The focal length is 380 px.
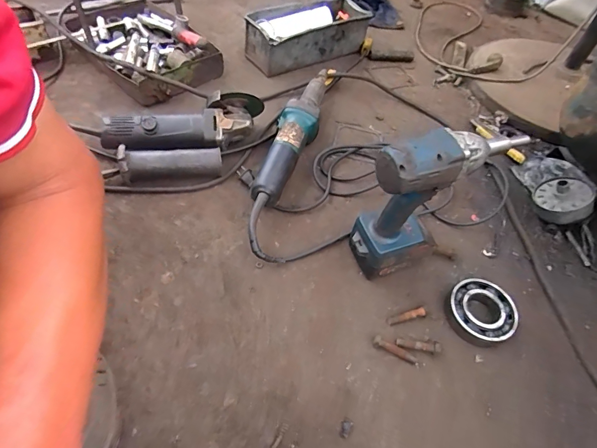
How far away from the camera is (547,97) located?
866 millimetres

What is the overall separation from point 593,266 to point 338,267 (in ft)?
1.425

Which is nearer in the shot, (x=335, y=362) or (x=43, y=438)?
(x=43, y=438)

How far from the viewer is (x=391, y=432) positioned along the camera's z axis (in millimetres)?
469

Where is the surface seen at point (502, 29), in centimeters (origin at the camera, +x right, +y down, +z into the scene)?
(63.1, -60.1, 118.4)

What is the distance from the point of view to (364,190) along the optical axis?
0.694 m

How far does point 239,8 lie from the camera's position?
3.563 ft

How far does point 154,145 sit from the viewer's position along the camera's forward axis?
0.655 meters

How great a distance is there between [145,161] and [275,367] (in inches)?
15.43

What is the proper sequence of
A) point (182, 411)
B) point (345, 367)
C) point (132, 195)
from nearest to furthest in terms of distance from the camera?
point (182, 411)
point (345, 367)
point (132, 195)

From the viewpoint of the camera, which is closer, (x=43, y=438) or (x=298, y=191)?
(x=43, y=438)

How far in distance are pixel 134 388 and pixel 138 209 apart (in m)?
0.288

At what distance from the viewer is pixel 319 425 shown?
1.546 feet

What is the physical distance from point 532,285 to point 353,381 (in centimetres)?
33.4

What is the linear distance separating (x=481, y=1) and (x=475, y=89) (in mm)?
576

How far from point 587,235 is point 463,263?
238mm

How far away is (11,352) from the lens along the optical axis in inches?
9.52

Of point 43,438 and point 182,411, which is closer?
point 43,438

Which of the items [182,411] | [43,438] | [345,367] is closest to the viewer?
[43,438]

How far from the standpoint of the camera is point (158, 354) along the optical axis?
1.645 ft

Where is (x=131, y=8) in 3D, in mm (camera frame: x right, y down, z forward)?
(-411, -529, 943)

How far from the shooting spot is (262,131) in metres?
0.752

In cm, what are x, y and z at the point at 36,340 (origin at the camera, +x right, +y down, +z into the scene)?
(-17.0, 7.5, 24.9)
